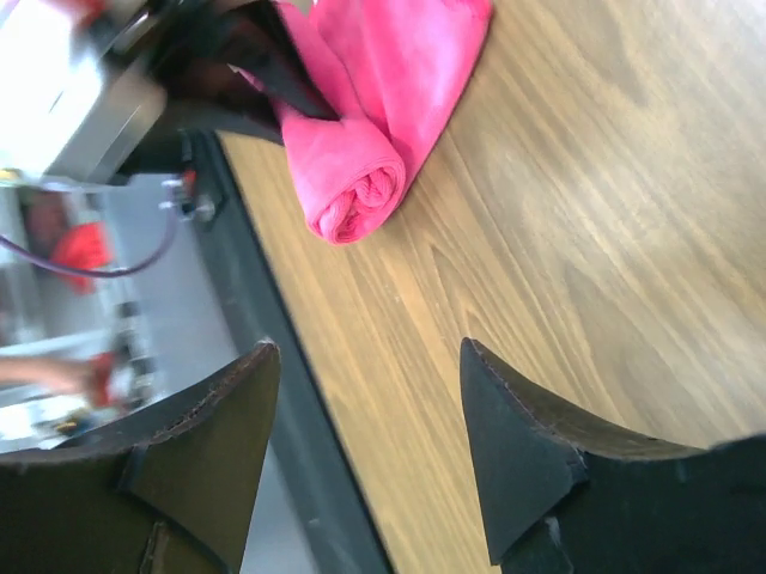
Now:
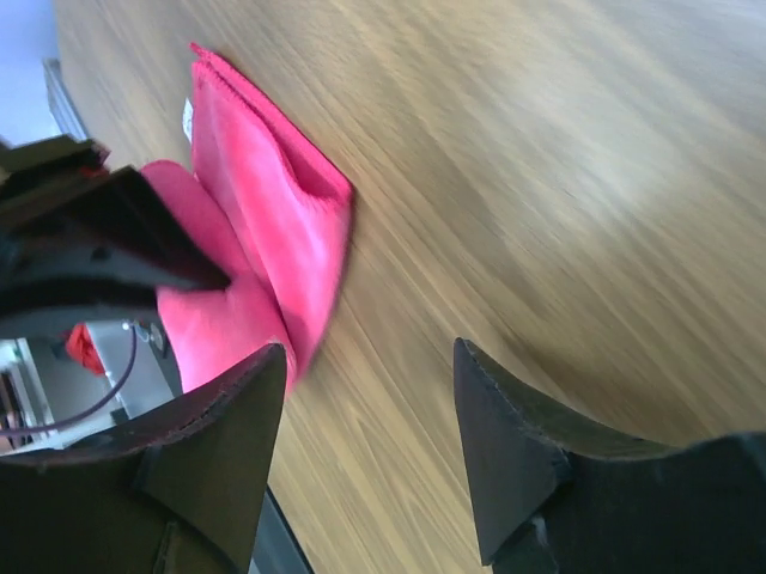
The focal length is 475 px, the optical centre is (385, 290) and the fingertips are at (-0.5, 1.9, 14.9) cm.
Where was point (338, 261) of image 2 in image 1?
[459, 84]
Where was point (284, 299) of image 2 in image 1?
[395, 127]
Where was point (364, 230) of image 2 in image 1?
[487, 57]
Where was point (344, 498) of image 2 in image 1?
[392, 329]
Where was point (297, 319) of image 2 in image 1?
[405, 145]
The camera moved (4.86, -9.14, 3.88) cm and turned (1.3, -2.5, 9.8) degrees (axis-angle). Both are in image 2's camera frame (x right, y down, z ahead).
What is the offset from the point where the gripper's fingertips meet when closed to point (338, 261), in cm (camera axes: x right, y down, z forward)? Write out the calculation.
Match in image 1: (459, 84)
Lens distortion: small
With the camera's turn undone = (459, 84) rotated by (-1.3, 2.5, -9.8) degrees = (444, 84)
Shift in y = 84 - 261 = -177 px
Pixels from centre = 84 - 290 = -206 px
Depth = (focal length * move down - pixels from centre * move ahead) / shift = (475 * (-9.14) - (-206) * 3.88) / (-177) = (-4341.5 - (-799.28)) / (-177) = -3542.22 / (-177) = 20.0 cm
Right of the camera = (x - centre x) * depth / focal length = (338 - 385) * 20.0 / 475 = -2.0 cm
Down from the camera = (y - centre y) * depth / focal length = (261 - 290) * 20.0 / 475 = -1.2 cm
Offset = (right, down, depth) - fingertips = (-2.0, -1.2, 20.0) - (-0.5, 1.9, 14.9) = (-1.5, -3.1, 5.1) cm
Between the fingers? no
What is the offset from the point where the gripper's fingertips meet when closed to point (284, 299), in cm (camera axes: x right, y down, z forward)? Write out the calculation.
Match in image 1: (395, 127)
Lens distortion: small
With the camera's turn undone = (395, 127) rotated by (-1.3, 2.5, -9.8) degrees = (389, 138)
Shift in y = 138 - 299 = -161 px
Pixels from centre = 138 - 290 = -152 px
Depth = (focal length * move down - pixels from centre * move ahead) / shift = (475 * (-9.14) - (-152) * 3.88) / (-161) = (-4341.5 - (-589.76)) / (-161) = -3751.74 / (-161) = 23.3 cm
Right of the camera = (x - centre x) * depth / focal length = (284 - 385) * 23.3 / 475 = -5.0 cm
Down from the camera = (y - centre y) * depth / focal length = (299 - 290) * 23.3 / 475 = 0.4 cm
Offset = (right, down, depth) - fingertips = (-5.0, 0.4, 23.3) - (-0.5, 1.9, 14.9) = (-4.5, -1.5, 8.4) cm
Between the fingers? no
